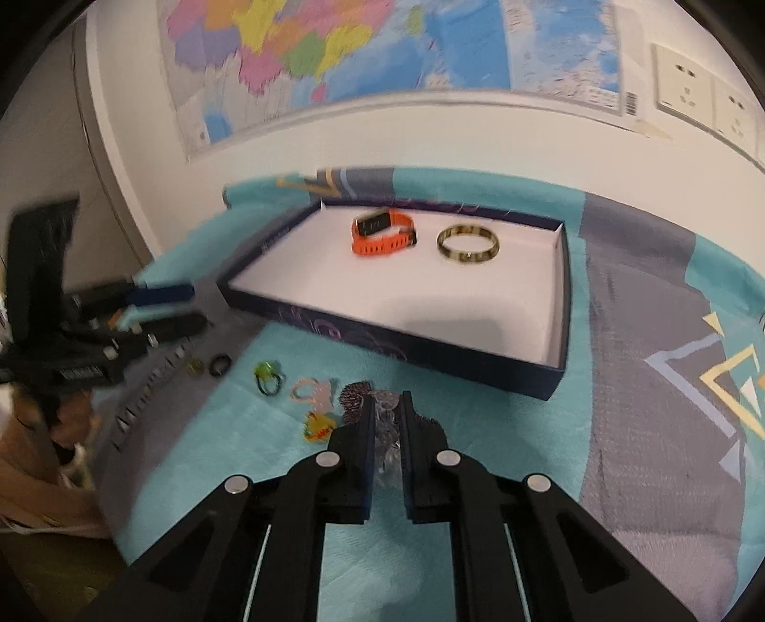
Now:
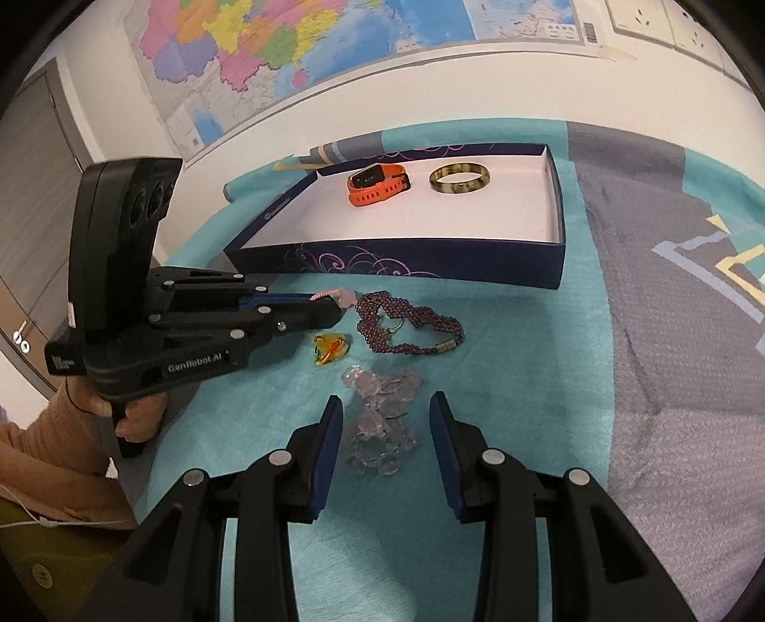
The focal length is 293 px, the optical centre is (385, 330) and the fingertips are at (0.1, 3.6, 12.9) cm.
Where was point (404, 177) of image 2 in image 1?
[412, 233]
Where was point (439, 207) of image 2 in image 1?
[443, 275]
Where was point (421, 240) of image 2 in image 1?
[420, 338]
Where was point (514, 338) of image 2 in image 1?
[499, 450]
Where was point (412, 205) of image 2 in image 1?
[415, 267]
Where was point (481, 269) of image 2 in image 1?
[477, 372]
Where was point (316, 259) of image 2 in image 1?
[312, 323]
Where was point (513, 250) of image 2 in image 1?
[509, 363]
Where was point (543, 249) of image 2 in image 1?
[540, 370]
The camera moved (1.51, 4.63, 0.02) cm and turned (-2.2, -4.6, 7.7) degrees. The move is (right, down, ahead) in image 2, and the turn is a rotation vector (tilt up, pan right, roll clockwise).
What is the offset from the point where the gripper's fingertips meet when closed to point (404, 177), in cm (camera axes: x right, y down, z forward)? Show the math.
Same point in image 1: (412, 233)
Lens distortion: too large to triangulate
Depth ≈ 27.0 cm
Right of the camera ≈ 2.0 cm
Down from the camera ≈ -15.7 cm
Offset = (right, down, depth) − fingertips = (2.0, -15.7, 27.0) − (0.1, 3.6, 12.9) = (1.9, -19.3, 14.1) cm
Between the fingers? no
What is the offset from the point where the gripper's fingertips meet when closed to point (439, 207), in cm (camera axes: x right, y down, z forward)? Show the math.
Same point in image 1: (443, 275)
Lens distortion: too large to triangulate
Depth ≈ 23.7 cm
Right of the camera ≈ 4.8 cm
Down from the camera ≈ -10.8 cm
Offset = (right, down, depth) − fingertips = (4.8, -10.8, 23.7) − (0.1, 3.6, 12.9) = (4.7, -14.4, 10.8) cm
Between the fingers? no
